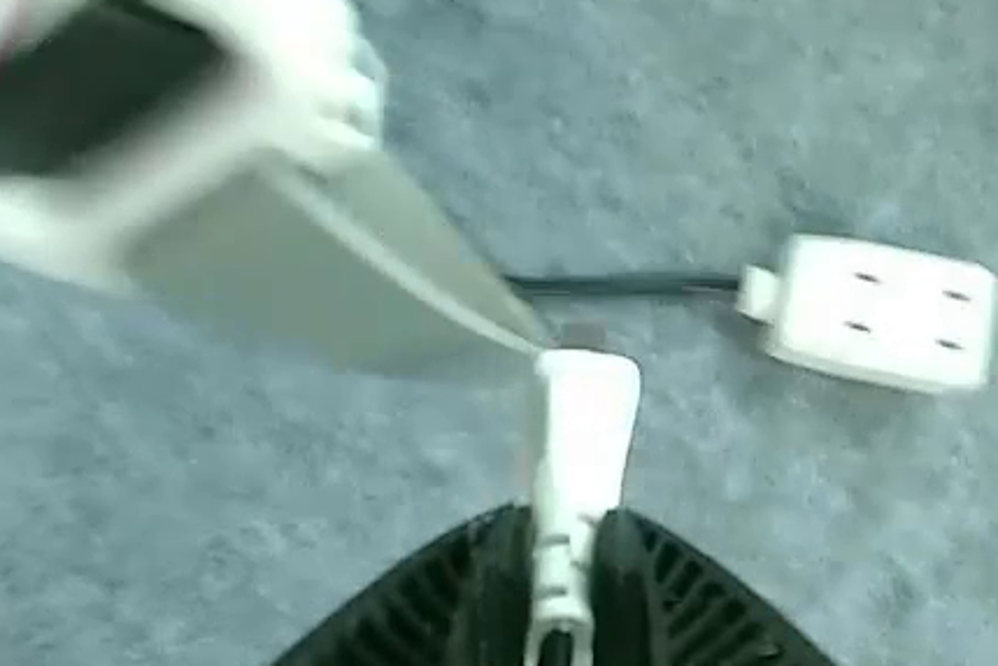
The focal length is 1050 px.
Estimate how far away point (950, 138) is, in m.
0.266
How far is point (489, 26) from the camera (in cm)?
25.1
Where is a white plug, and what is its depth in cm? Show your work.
Position in the image: (889, 315)
Edge pixels: (743, 287), (992, 337)
Size in pixels = √((992 − 743)² + (337 − 287)²) = 254 px
Physical size ≈ 5.8 cm
Distance from the camera = focal length × physical size ÷ size in pixels = 1050 × 5.8 ÷ 254 = 24.0 cm
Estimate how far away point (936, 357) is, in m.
0.236
